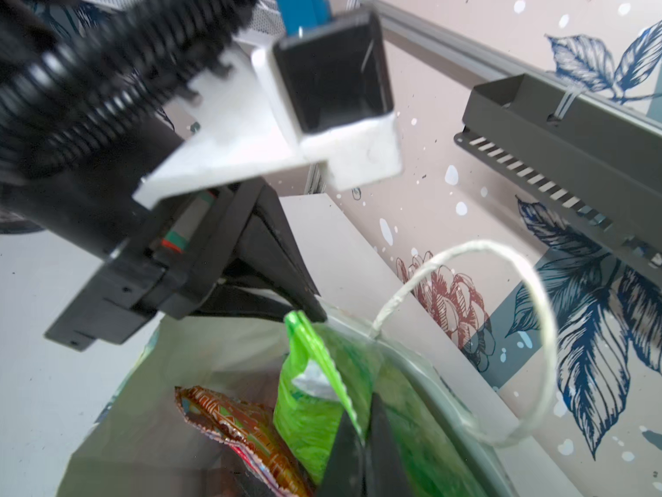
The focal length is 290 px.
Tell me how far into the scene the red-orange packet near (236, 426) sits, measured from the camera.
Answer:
16 cm
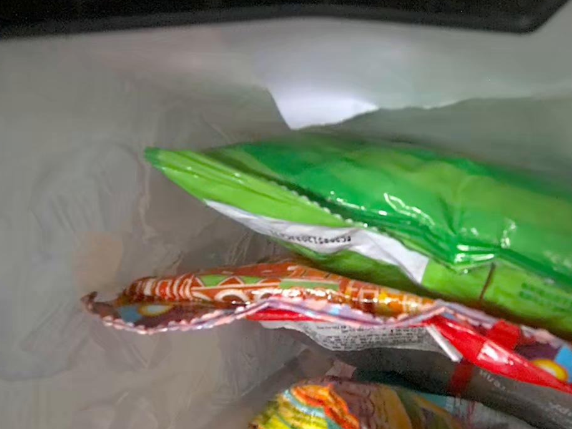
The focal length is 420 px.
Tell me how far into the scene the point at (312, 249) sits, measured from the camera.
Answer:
11 cm
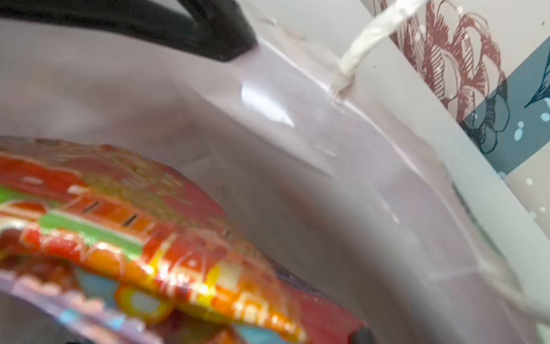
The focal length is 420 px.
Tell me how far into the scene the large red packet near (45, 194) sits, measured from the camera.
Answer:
10 cm
